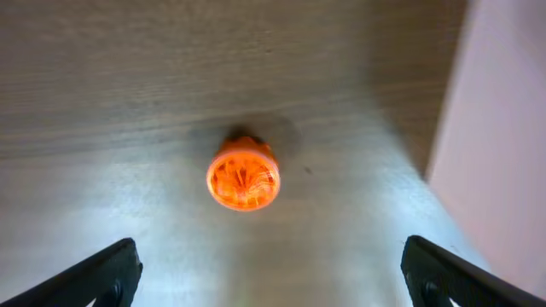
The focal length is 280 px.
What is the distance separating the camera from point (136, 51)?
0.569ft

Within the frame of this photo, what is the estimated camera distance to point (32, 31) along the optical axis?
16.7 centimetres

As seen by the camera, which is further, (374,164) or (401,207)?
(401,207)

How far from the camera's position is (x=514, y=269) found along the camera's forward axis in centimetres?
28.5

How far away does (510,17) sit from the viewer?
0.163m

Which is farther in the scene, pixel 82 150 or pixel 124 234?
pixel 124 234

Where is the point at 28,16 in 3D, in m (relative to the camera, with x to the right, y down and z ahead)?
(-0.146, -0.082, 0.163)

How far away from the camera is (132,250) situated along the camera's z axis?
0.303ft

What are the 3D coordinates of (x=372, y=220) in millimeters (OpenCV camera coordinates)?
(88, 60, 249)

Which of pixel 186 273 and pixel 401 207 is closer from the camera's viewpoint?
pixel 401 207

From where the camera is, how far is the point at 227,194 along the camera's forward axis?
0.201m

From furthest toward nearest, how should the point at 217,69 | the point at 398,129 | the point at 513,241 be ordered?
the point at 513,241, the point at 398,129, the point at 217,69

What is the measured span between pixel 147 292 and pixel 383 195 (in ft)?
0.882

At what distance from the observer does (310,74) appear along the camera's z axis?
7.15 inches

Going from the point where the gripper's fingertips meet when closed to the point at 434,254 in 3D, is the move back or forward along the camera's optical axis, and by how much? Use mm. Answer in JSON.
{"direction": "back", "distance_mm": 17}

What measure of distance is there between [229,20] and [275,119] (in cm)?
7.1

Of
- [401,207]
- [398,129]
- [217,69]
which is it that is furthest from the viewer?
[401,207]

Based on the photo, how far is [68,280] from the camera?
0.065 m

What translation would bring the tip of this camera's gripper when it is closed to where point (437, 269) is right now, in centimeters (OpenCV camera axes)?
(4.6, -0.2, -1.9)

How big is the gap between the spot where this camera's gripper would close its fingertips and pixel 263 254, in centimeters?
18.8

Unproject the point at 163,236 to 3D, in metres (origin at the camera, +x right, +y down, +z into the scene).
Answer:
(-0.104, 0.077, 0.258)

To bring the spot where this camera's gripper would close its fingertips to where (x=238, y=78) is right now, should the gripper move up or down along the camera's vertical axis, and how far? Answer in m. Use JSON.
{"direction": "up", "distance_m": 0.084}

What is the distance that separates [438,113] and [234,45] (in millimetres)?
149

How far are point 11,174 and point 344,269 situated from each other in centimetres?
30.8

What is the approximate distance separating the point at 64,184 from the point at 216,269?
0.158 meters

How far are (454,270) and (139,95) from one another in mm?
195

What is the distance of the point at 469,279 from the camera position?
6.5 cm
